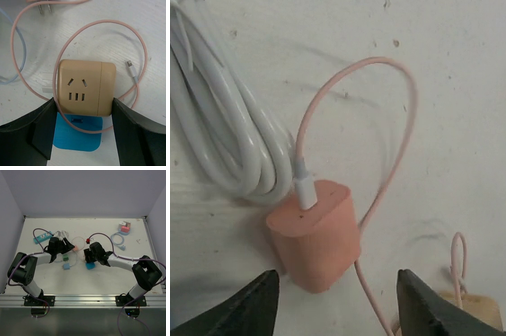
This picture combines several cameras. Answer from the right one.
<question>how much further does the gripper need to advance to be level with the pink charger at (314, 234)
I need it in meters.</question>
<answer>0.016</answer>
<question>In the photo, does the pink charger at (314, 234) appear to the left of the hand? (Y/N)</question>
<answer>Y</answer>
